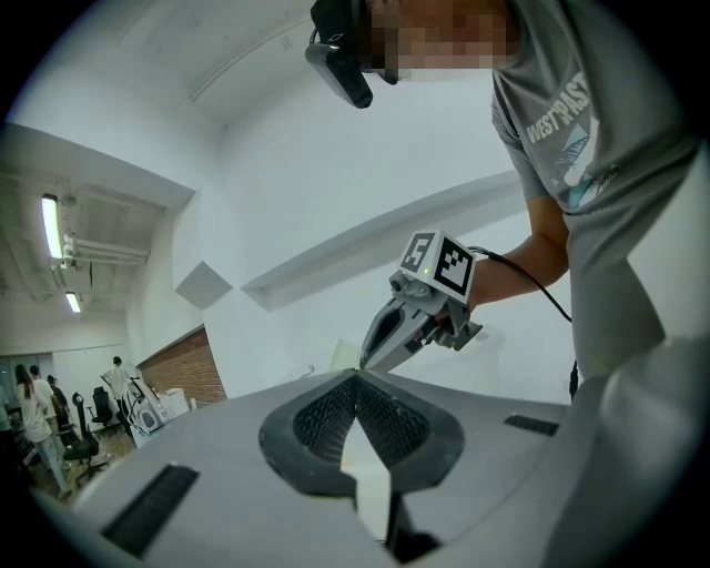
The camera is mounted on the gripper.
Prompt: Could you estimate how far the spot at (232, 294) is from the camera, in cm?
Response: 73.6

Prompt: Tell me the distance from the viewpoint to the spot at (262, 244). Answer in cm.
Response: 72.0

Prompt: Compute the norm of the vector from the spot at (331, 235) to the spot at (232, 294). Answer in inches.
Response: 23.3

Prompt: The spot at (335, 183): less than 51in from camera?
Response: yes

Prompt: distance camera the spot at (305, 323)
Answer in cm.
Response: 82.2

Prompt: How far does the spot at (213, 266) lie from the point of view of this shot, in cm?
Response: 63.9

